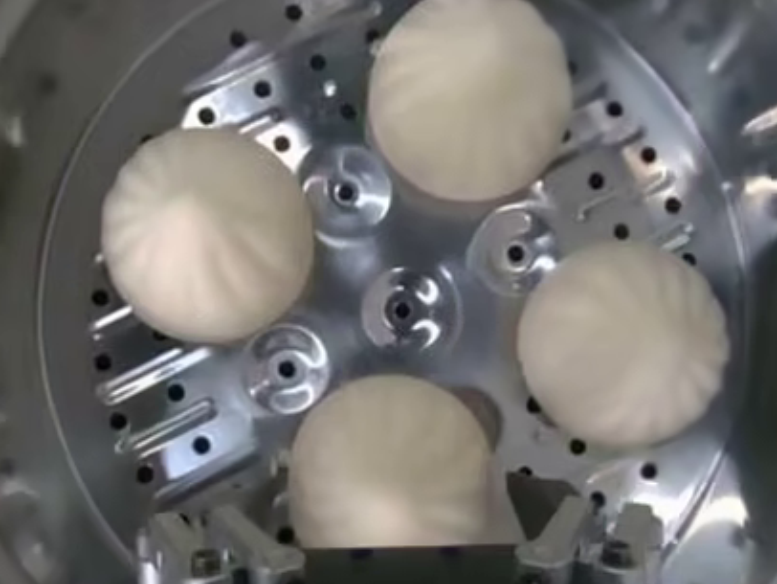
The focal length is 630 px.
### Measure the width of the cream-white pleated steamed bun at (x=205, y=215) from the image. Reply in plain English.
Something like 7.0cm.

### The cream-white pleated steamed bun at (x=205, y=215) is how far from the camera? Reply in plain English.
19.9cm.

